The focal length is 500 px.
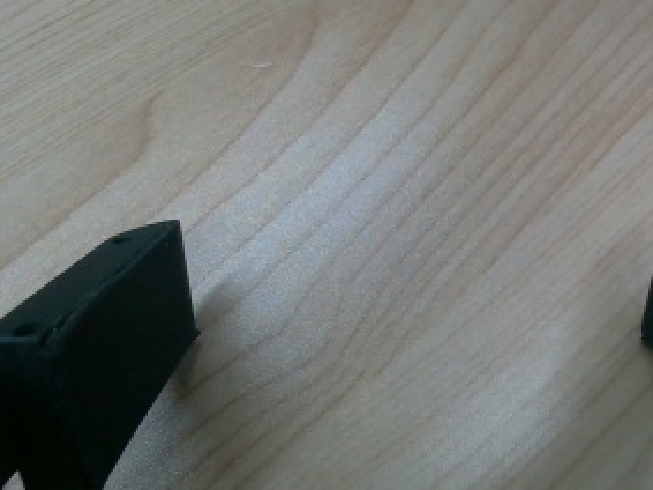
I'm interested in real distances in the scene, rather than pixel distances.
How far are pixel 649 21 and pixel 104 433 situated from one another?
0.505 feet

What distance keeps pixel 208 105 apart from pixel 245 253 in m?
0.041

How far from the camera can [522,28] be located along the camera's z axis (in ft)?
0.418

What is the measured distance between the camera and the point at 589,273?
0.325 ft

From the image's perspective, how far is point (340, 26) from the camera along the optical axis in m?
0.132

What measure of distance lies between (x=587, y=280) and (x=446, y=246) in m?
0.030

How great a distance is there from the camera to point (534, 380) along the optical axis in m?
0.092

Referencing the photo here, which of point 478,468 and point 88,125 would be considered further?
point 88,125

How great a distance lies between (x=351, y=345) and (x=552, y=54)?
9.1 cm

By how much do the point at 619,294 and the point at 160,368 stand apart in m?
0.087

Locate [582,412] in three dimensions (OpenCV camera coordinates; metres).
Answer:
(0.048, 0.031, 0.089)

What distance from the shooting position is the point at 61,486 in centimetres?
6.6

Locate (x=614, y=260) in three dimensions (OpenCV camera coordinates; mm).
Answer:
(61, 3, 100)

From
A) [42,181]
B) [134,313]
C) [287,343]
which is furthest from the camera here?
[42,181]

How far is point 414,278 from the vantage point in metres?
0.103

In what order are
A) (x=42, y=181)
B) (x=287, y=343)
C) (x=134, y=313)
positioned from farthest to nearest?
(x=42, y=181)
(x=287, y=343)
(x=134, y=313)

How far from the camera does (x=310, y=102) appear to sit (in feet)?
0.404

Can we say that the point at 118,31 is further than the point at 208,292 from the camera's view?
Yes

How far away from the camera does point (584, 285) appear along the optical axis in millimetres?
98

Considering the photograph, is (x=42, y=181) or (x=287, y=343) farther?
(x=42, y=181)

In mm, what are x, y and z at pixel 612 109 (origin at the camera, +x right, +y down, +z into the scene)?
(70, -33, 115)

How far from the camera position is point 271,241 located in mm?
109
